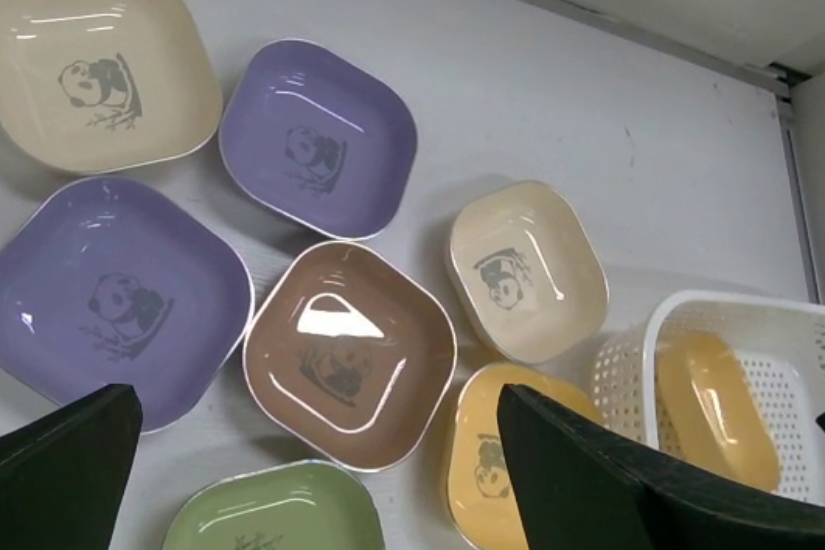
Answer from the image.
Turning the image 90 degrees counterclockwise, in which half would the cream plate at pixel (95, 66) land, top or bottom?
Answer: bottom
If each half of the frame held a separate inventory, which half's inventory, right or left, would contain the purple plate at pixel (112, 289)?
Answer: left
